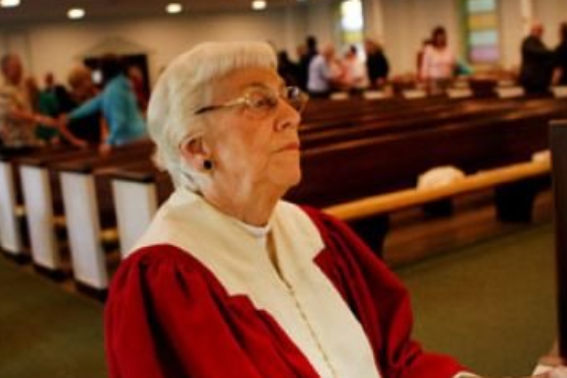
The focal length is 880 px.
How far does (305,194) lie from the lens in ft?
18.1

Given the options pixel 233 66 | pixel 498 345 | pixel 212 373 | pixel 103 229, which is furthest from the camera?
pixel 103 229

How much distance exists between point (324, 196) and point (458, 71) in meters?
10.6

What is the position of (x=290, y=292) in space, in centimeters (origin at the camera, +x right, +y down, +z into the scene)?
(1, 21, 176)

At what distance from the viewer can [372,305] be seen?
1967 millimetres

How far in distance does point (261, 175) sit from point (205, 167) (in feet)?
0.39

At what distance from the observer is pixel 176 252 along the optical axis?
1.62m

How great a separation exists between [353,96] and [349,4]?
7.89m

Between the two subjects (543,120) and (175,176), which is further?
(543,120)

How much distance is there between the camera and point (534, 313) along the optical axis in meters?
4.57

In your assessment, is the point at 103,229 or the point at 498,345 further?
the point at 103,229

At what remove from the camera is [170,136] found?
71.0 inches

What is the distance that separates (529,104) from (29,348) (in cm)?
487

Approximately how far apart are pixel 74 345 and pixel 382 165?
7.66ft

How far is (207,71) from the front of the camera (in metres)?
1.75

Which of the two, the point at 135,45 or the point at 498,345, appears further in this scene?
the point at 135,45

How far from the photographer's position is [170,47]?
72.2 feet

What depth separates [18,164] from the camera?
7.07m

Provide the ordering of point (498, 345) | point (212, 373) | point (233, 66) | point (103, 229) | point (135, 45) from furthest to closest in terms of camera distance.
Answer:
point (135, 45) > point (103, 229) > point (498, 345) > point (233, 66) > point (212, 373)

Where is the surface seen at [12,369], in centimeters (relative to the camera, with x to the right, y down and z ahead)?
(-138, 92, 461)

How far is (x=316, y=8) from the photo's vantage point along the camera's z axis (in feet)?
75.3

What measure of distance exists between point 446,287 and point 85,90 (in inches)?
197

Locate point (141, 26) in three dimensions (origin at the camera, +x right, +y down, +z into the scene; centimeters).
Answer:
(-341, -393, 2160)
